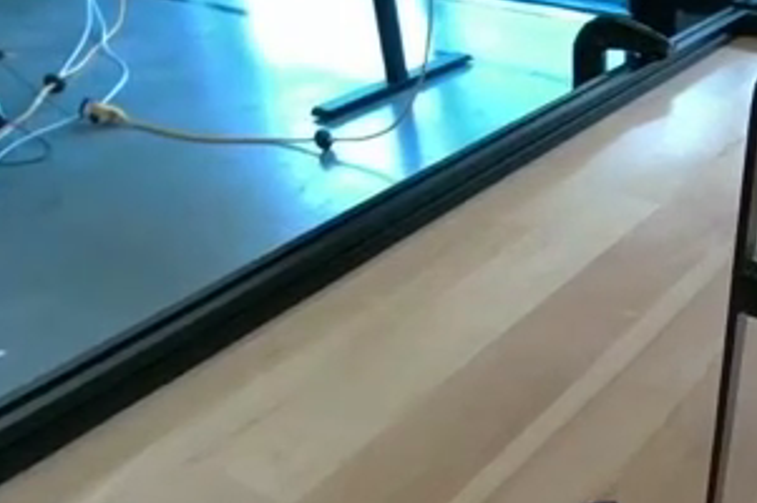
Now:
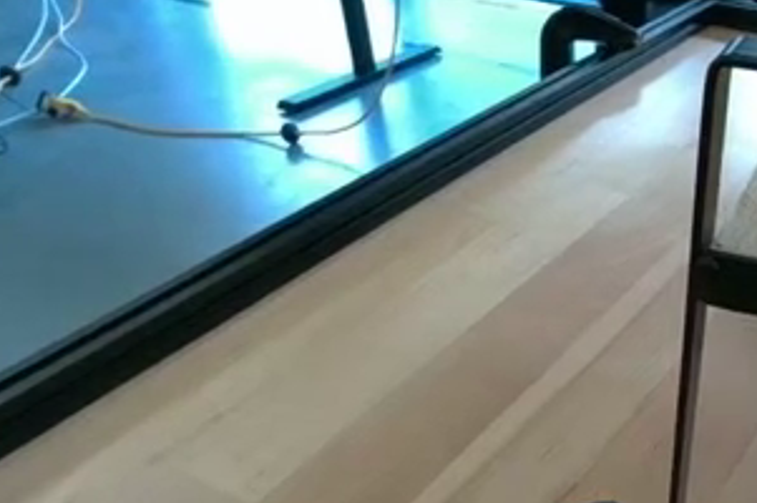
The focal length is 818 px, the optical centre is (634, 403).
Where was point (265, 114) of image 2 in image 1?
[299, 121]
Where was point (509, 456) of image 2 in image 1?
[541, 462]
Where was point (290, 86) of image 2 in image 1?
[324, 94]
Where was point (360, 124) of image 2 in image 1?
[392, 131]
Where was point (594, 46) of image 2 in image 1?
[626, 55]
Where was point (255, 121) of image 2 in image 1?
[289, 128]
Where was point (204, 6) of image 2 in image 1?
[243, 15]
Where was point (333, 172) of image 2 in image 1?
[365, 178]
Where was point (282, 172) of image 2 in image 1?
[315, 178]
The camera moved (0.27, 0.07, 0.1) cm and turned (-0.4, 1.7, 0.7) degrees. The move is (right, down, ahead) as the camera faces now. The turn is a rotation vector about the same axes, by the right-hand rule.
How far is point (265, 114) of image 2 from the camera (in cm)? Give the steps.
In image 1: (299, 121)
Lens distortion: small
Corrected for the turn = (299, 121) rotated by (0.4, -1.7, -0.7) degrees = (266, 115)
Shift in x = 266 - 265 = 1 px, too small to triangulate
Depth ≈ 255.5 cm
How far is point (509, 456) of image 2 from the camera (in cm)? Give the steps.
In image 1: (541, 462)
Lens distortion: small
Corrected for the turn = (541, 462) rotated by (0.4, -1.7, -0.7) degrees = (517, 458)
Shift in x = 517 - 509 = 8 px, too small to triangulate
Depth ≈ 31.6 cm
